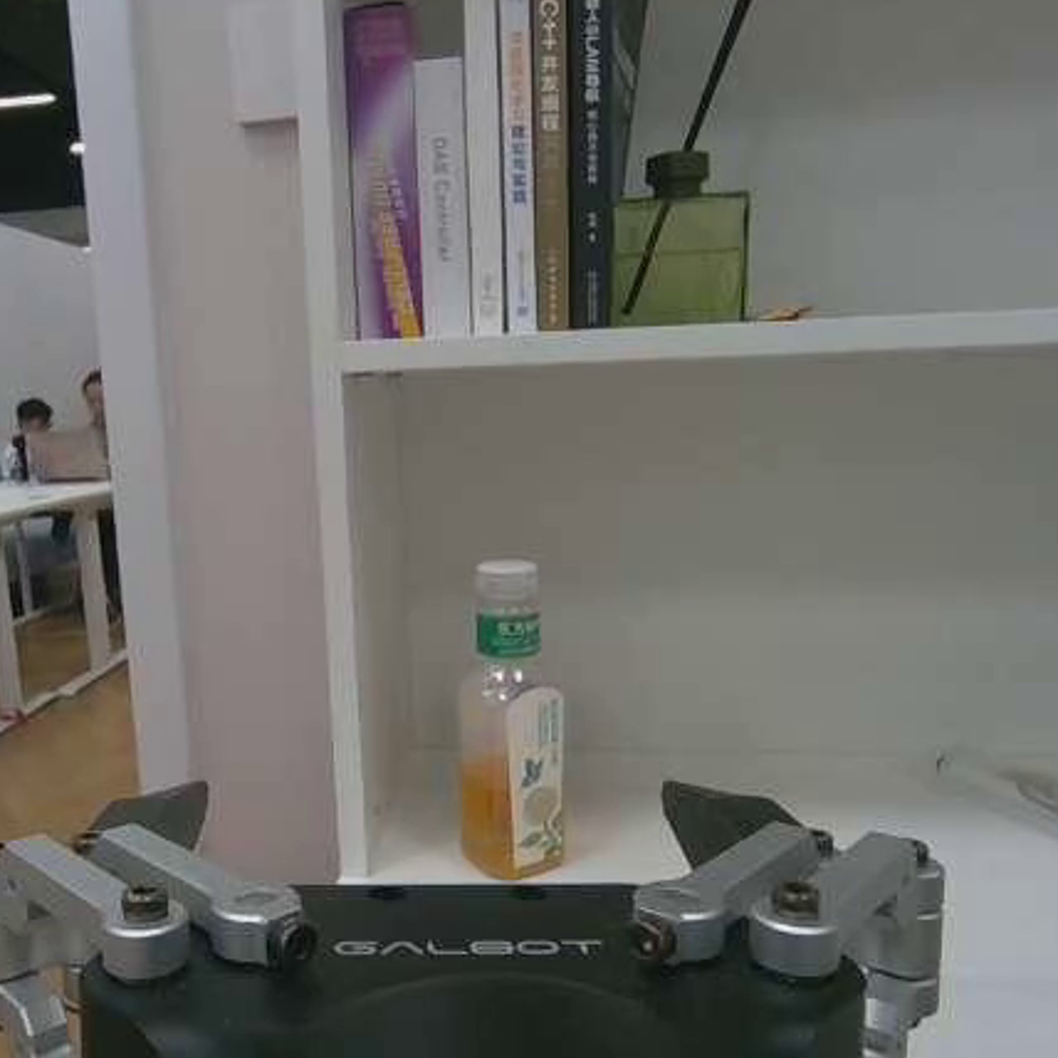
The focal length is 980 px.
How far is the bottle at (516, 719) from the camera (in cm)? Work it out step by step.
Real size ≈ 6.5 cm
Opposite edges: (461, 719), (562, 719)
Apparent size = 562 - 461 = 101 px
Distance = focal length * real size / apparent size = 980 * 6.5 / 101 = 63.1 cm
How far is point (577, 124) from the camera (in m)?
0.581
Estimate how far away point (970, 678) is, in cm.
78.8
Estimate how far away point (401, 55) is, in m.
0.593
